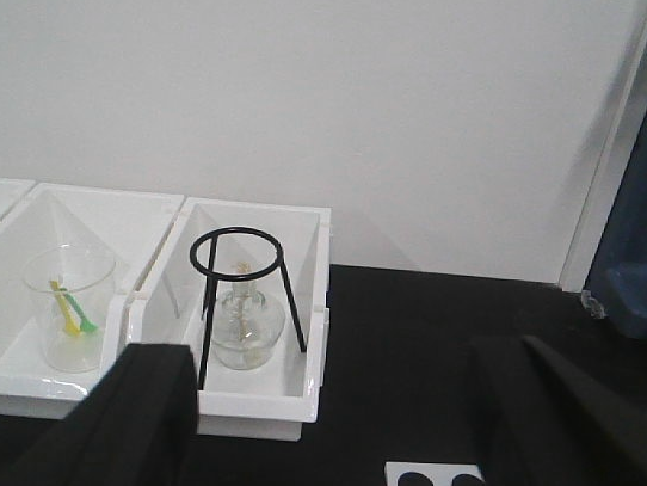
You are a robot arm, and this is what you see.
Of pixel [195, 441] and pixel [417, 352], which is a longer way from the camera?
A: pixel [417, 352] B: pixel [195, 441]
A

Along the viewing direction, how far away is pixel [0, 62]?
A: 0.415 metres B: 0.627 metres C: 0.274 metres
B

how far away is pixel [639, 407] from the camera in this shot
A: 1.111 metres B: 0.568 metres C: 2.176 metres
B

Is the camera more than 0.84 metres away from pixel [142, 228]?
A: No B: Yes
A

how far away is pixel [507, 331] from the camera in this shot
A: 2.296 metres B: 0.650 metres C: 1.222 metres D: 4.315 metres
B

